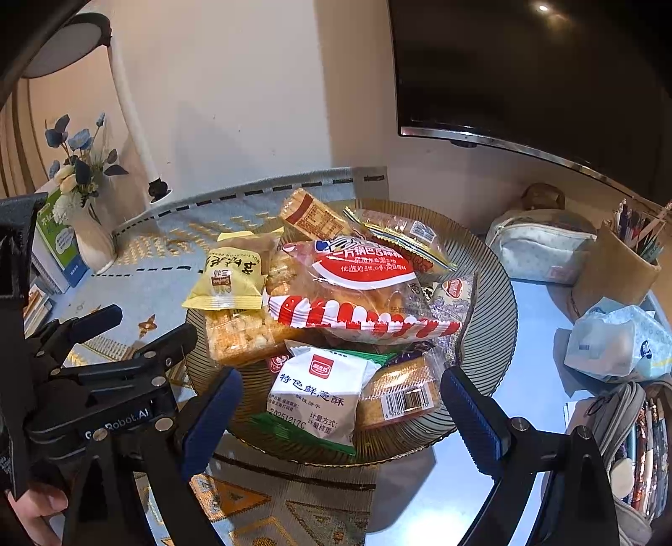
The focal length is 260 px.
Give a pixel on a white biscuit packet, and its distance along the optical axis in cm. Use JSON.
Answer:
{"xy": [324, 395], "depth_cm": 14.6}

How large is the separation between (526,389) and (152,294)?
48.2 cm

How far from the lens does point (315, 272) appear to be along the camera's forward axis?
152 mm

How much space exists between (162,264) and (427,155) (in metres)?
0.433

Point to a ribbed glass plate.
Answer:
(500, 311)

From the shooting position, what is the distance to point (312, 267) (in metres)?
0.155

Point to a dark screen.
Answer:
[525, 67]

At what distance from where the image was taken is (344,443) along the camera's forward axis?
132 millimetres

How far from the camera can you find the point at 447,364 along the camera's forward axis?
0.163 meters

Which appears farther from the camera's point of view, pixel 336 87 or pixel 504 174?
pixel 504 174

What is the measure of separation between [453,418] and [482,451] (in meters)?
0.026

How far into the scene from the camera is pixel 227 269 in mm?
174

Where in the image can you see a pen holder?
(618, 269)

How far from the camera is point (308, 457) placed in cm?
11.8

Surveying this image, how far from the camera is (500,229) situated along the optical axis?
0.260 meters

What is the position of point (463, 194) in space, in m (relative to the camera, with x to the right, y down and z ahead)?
(0.180, -0.145, 0.321)

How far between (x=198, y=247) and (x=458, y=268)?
1.193 ft

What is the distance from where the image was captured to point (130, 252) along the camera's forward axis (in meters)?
0.432

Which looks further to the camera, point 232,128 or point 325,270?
point 232,128

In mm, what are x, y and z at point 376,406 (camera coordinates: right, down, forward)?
(24, 68, 149)

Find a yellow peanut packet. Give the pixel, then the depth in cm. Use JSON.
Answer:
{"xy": [229, 279], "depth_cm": 17.1}

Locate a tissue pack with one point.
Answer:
(618, 345)

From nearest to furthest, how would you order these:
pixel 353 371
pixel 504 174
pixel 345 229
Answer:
pixel 353 371 → pixel 345 229 → pixel 504 174
